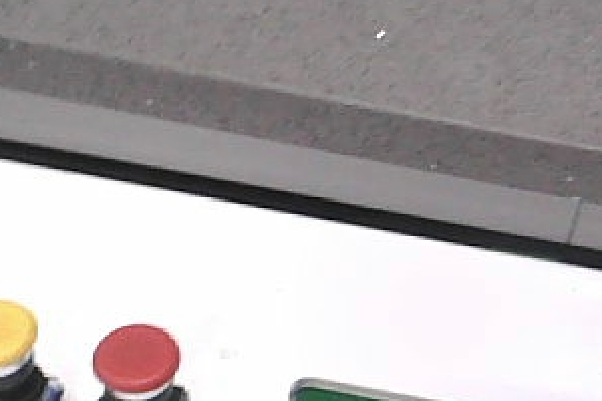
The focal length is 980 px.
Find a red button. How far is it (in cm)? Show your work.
Pixel: (135, 357)
Endpoints: (93, 358), (180, 358)
Size in the image = 180 - 93 = 87 px
True size ≈ 3.8 cm
Depth = focal length × true size / size in the image = 980 × 3.8 / 87 = 42.8 cm
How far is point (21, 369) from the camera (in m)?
0.457
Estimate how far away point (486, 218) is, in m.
0.606
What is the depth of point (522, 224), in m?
0.605
